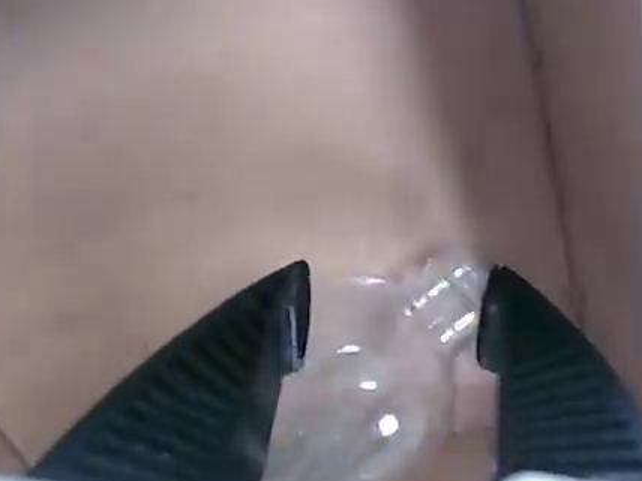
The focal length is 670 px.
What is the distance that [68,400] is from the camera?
0.590 feet

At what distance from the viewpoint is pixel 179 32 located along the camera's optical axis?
0.134 meters

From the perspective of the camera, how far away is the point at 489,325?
4.77 inches

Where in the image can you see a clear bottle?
(387, 403)

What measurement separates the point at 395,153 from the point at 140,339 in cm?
7.8

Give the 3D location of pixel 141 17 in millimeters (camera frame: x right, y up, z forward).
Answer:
(-35, 44, 133)

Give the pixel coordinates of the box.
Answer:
(582,83)

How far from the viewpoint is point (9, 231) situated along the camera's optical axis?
157 millimetres

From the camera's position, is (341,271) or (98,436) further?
(341,271)

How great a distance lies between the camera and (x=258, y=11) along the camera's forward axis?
132 millimetres

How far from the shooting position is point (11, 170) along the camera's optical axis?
15.0 centimetres

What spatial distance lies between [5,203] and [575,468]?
12.8cm

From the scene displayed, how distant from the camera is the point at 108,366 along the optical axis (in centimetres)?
17.4

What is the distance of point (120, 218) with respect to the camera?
154 mm

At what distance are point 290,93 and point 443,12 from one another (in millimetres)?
35

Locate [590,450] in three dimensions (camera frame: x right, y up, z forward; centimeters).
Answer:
(3.6, -2.8, 8.9)

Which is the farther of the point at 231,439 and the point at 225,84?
the point at 225,84

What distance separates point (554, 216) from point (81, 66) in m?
0.107
